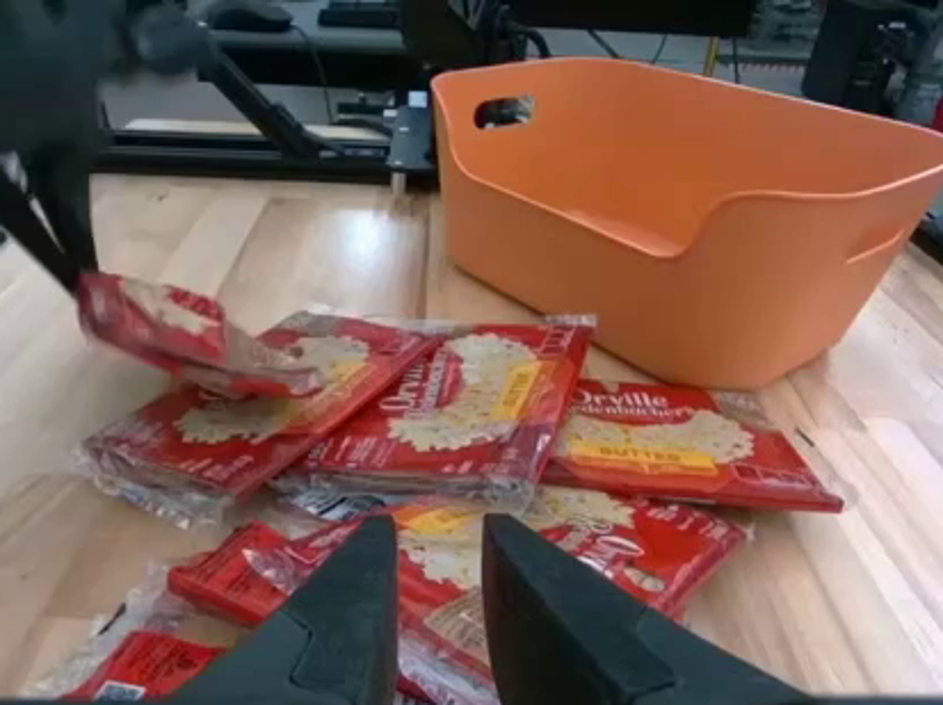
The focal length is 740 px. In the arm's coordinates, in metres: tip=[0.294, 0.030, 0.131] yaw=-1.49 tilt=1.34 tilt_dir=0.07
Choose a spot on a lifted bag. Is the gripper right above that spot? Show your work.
Lifted bag: pixel (181, 331)
Where the gripper would land: below the picture
Offset right in the picture ≈ -0.090 m
Offset up in the picture ≈ 0.197 m
Picture right, in the arm's axes = (cos(yaw), sin(yaw)) = (cos(-1.49), sin(-1.49)) = (0.081, -0.997)
Picture up, in the arm's axes = (-sin(yaw), cos(yaw)) = (0.997, 0.081)
Move = offset right × picture right + offset up × picture up = -0.090 × (0.081, -0.997) + 0.197 × (0.997, 0.081) = (0.189, 0.106) m
New position = tip + move = (0.294, 0.030) + (0.189, 0.106) = (0.483, 0.136) m
Length of the move = √(0.189² + 0.106²) = 0.217 m
Lined up (within 0.02 m)? 0.217 ≥ 0.02, so no
